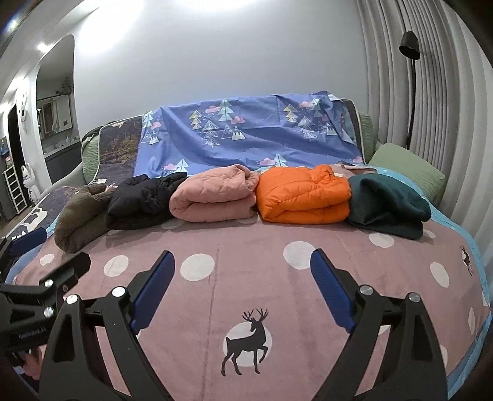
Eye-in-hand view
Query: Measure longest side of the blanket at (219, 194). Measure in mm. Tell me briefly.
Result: Lengthwise, the blanket at (219, 194) comes in at around 211 mm.
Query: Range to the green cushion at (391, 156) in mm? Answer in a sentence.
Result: Relative to the camera, the green cushion at (391, 156) sits at a depth of 868 mm.
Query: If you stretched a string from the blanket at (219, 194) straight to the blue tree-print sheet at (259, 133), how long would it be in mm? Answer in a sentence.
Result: Between the blanket at (219, 194) and the blue tree-print sheet at (259, 133), the distance is 775 mm.
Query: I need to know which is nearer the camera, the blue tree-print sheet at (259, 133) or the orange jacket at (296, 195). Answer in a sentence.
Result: Of the blue tree-print sheet at (259, 133) and the orange jacket at (296, 195), the camera is closer to the orange jacket.
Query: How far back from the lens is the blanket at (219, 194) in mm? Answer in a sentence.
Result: The estimated depth of the blanket at (219, 194) from the camera is 456 mm.
